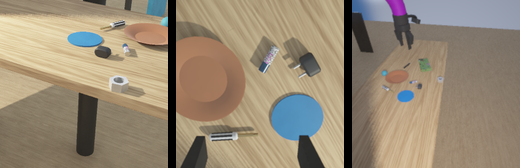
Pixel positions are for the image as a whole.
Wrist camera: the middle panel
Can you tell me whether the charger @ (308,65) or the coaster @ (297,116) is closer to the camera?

The charger

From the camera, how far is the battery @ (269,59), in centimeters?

Around 35.3 centimeters

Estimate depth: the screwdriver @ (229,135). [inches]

Around 15.8 inches

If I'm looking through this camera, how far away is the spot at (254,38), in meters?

Around 0.356 meters

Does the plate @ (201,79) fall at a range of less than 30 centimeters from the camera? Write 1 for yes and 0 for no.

0

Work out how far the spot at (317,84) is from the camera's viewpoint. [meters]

Around 0.384 meters

